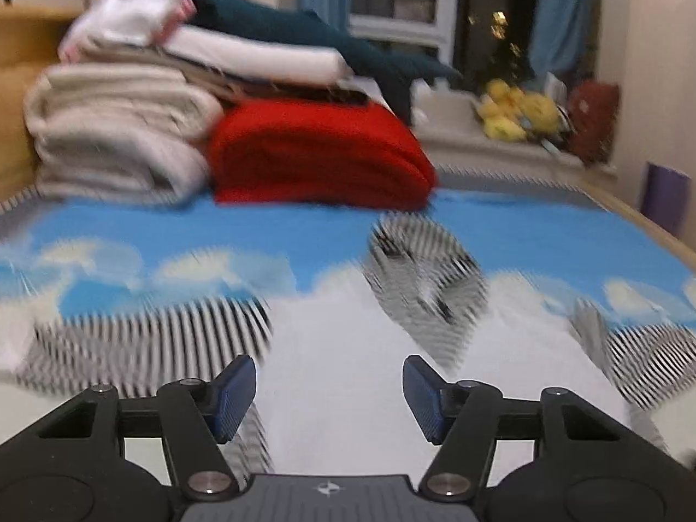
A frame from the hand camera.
**Question:** Is the red garment near <271, 151> narrow enough to fit between fingers with a 10 cm opening? (Y/N)
**Answer:** N

**Question:** How should the red garment near <271, 151> be displaced, using the camera's left/right, up/down and forward/back directions, so that it sits where the white cloth near <241, 57> is? (Unit: centimetres) Positive means right and down and forward.
**Answer:** (-9.6, -27.5, 0.9)

